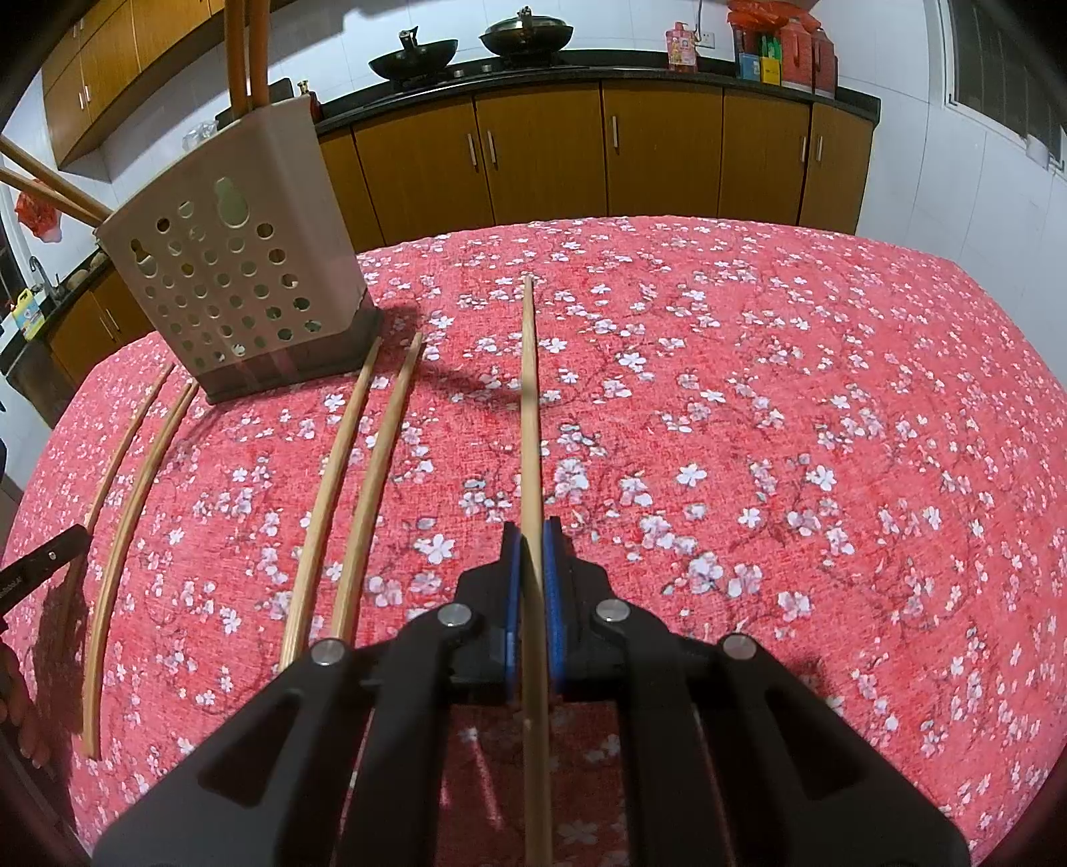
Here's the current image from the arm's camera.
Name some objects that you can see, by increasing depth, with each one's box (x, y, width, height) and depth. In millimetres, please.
- beige plastic utensil holder: [97, 97, 280, 305]; 141 mm
- wooden cabinet: [319, 128, 65, 124]; 957 mm
- wooden cabinet: [718, 92, 93, 133]; 976 mm
- wooden cabinet: [475, 83, 132, 141]; 1029 mm
- wooden cabinet: [602, 81, 121, 136]; 1033 mm
- wooden cabinet: [355, 99, 138, 145]; 1042 mm

